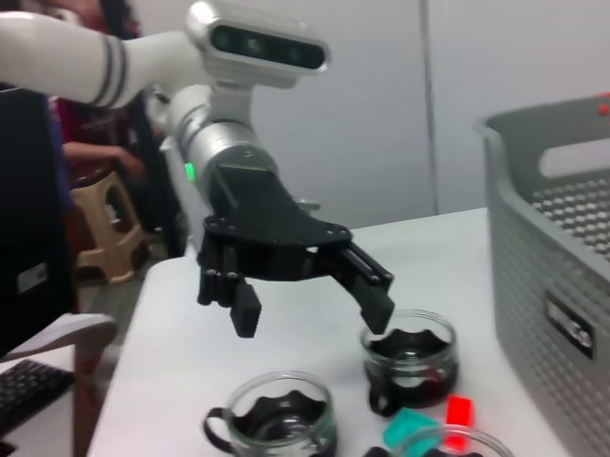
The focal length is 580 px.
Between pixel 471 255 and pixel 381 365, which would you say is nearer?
pixel 381 365

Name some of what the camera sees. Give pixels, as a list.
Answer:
- cup [410,354]

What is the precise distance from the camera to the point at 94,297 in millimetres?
2351

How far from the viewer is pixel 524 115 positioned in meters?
0.471

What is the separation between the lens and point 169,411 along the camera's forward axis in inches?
18.88

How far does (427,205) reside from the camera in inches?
34.55

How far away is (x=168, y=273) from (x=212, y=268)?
41.2 centimetres

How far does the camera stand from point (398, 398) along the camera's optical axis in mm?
431

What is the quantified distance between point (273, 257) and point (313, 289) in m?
0.292

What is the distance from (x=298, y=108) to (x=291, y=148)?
5.8 cm

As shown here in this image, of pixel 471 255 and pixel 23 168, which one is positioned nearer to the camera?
pixel 471 255

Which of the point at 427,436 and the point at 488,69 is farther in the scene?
the point at 488,69

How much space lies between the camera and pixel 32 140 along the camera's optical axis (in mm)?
787

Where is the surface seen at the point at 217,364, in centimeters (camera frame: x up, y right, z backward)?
(-12.2, -8.6, -53.4)

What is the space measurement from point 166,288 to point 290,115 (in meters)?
0.298

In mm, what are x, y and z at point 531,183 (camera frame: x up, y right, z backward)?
(42, 187, -494)

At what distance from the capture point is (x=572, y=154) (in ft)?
2.791

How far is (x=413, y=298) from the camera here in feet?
1.945
